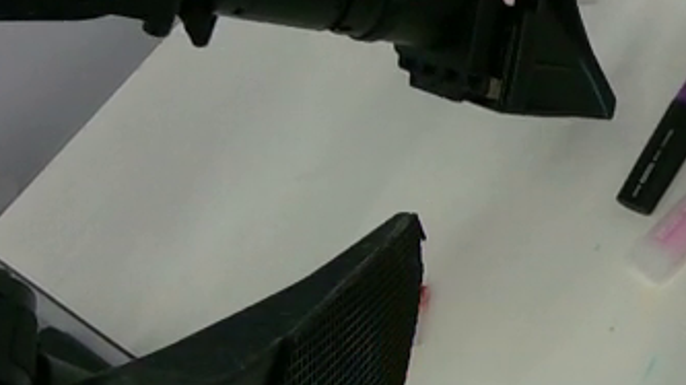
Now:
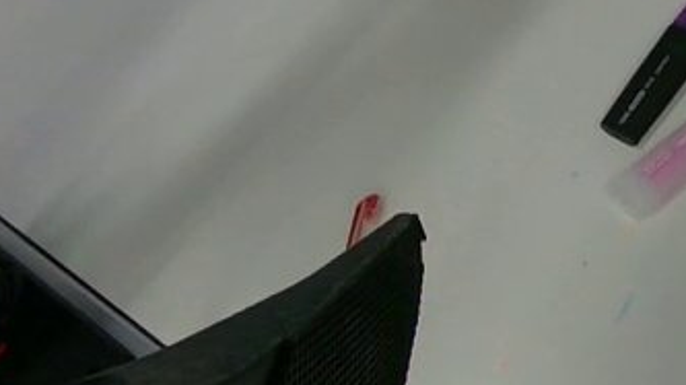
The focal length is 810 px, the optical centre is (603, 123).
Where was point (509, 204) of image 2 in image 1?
[541, 282]
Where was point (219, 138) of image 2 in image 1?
[288, 251]
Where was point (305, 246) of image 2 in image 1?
hidden
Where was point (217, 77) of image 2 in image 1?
[284, 197]
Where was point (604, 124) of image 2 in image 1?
[620, 198]
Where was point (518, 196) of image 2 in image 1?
[548, 273]
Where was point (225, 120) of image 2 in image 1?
[293, 234]
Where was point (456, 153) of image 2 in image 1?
[491, 240]
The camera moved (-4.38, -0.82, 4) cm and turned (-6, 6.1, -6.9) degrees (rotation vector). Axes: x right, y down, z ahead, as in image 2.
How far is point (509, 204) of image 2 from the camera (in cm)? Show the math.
In image 1: (541, 282)
Lens distortion: small
With the camera's turn undone = (541, 282) rotated by (6, -6.1, 6.9) degrees = (441, 183)
Shift in x = 441 − 509 = -68 px
Pixels from centre = 441 − 603 = -162 px
Depth = (focal length × move right − pixels from centre × move ahead) ÷ shift = (810 × (-4.38) − (-162) × 4) ÷ (-68) = (-3547.8 − (-648)) ÷ (-68) = -2899.8 ÷ (-68) = 42.6 cm
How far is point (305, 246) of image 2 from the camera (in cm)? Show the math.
In image 1: hidden, so can't triangulate
Depth ≈ 43.3 cm
